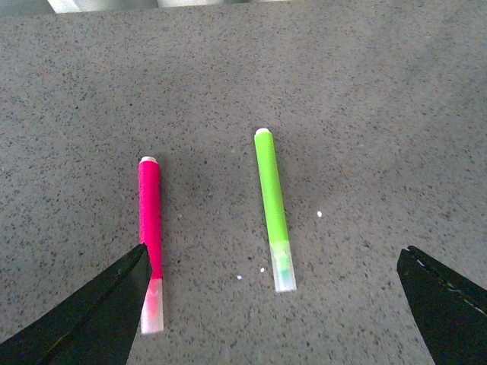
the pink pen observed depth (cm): 23.2
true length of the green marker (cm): 12.9
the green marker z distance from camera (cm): 21.6
